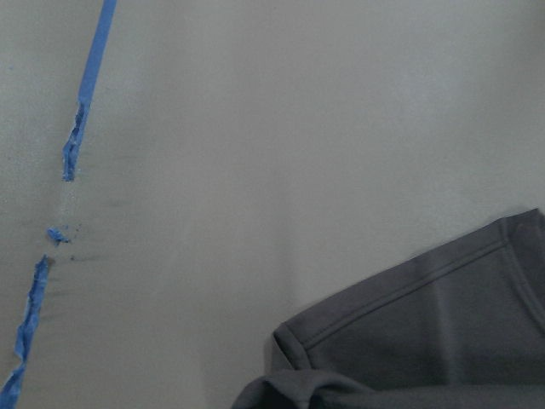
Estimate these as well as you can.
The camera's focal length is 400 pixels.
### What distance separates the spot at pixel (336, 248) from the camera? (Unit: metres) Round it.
Roughly 0.22 metres

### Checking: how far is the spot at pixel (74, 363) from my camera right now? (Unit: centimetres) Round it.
Roughly 20 centimetres

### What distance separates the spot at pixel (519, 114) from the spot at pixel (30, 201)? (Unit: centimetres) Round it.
Roughly 30 centimetres

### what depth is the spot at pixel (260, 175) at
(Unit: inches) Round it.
Roughly 9 inches

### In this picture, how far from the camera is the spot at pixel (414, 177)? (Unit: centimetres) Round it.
Roughly 23 centimetres

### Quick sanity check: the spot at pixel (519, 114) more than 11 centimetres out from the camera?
Yes

